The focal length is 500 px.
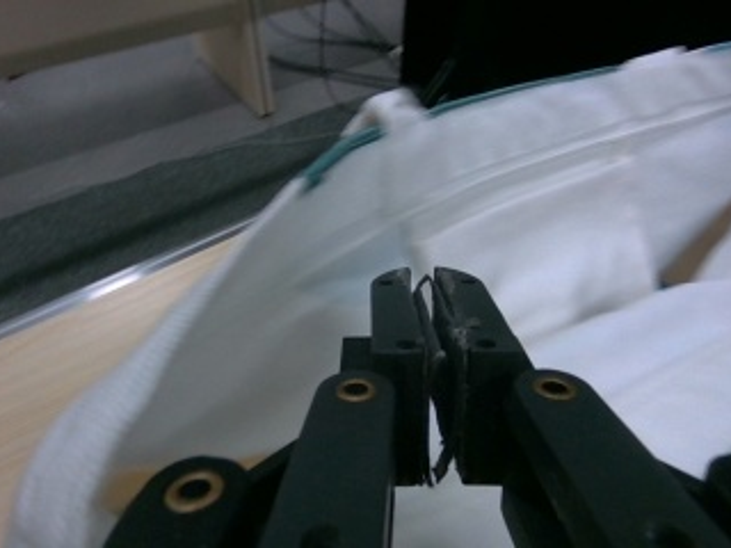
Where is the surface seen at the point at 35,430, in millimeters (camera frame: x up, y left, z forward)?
(-101, 213, 326)

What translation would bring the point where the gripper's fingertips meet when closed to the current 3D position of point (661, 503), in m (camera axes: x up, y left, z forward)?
(-0.016, -0.017, -0.064)

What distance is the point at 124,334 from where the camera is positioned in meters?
0.381

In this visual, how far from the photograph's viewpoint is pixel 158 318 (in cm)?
39.2

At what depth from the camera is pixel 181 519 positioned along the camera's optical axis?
0.054m

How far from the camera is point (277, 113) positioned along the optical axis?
1.959m

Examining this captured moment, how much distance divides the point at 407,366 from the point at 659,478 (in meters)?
0.037

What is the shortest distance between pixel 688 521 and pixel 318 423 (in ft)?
0.139

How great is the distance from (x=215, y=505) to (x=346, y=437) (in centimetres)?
1.7

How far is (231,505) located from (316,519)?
11 mm

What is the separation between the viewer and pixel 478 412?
78mm

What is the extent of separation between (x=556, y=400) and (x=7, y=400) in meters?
0.385

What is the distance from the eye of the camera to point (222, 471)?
0.200ft

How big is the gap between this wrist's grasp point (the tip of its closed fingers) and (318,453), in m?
0.058

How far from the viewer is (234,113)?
1933 mm

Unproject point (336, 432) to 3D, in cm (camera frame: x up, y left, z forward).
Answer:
(-2.0, 0.4, 6.3)

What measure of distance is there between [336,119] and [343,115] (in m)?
0.041

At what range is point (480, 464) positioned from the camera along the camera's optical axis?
79 mm

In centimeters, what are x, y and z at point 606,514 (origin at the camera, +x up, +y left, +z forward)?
(-2.4, -2.4, 4.8)

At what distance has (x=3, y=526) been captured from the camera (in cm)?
28.8
